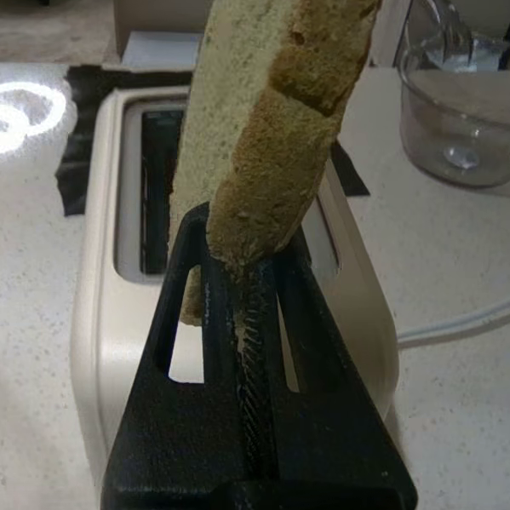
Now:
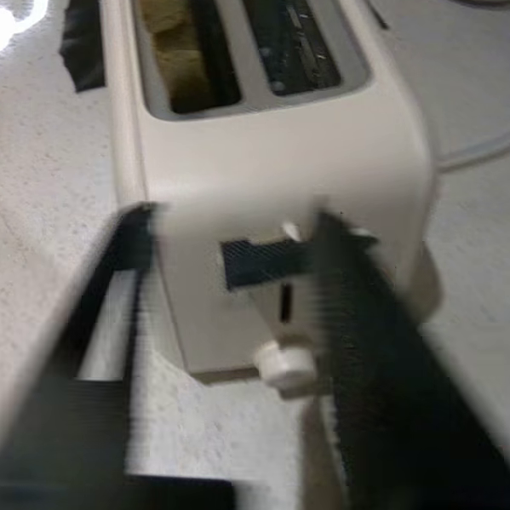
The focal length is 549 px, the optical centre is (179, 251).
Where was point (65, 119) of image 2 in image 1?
[49, 240]
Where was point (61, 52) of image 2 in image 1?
[57, 175]
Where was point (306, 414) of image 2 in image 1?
out of view
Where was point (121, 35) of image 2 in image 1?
[104, 186]
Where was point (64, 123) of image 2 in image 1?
[47, 244]
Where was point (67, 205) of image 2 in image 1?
[34, 328]
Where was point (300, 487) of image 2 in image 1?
out of view
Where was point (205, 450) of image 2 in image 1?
out of view
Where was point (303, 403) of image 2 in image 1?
out of view
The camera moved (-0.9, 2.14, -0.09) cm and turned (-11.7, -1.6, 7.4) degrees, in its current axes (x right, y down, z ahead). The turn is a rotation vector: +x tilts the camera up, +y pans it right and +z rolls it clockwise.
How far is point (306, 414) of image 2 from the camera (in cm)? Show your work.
Same point in image 1: out of view, so can't triangulate
Estimated depth ≈ 31.5 cm
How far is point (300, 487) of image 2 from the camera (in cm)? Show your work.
Same point in image 1: out of view, so can't triangulate
Estimated depth ≈ 29.5 cm
